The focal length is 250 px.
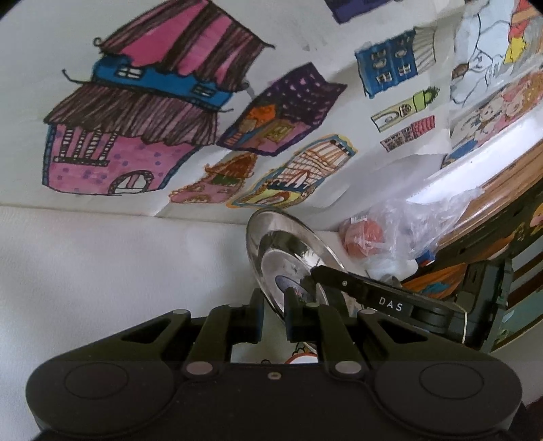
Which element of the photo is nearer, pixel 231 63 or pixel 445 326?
pixel 231 63

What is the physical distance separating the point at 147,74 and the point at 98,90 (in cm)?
1.9

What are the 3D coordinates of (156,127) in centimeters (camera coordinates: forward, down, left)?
(9.4, -4.6, 5.0)

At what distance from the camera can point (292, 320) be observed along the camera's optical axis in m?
0.104

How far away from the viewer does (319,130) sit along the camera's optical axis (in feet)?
0.492

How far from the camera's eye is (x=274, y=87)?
3.99 inches

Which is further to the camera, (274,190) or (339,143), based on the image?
(274,190)

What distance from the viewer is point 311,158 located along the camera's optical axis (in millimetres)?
182

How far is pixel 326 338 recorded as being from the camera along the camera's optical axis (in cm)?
7.7

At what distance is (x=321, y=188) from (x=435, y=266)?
2.510 ft

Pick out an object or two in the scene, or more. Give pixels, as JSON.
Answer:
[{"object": "shiny steel plate", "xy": [285, 251]}]

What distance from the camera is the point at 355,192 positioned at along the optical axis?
1.013 ft

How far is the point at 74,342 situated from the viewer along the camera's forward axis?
79mm

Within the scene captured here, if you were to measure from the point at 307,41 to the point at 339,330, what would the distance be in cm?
11.2

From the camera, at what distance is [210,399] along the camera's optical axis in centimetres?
4.7

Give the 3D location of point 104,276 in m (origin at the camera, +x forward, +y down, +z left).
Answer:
(0.108, 0.022, 0.086)

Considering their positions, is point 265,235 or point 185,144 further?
point 265,235

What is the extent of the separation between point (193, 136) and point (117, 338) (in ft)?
0.303
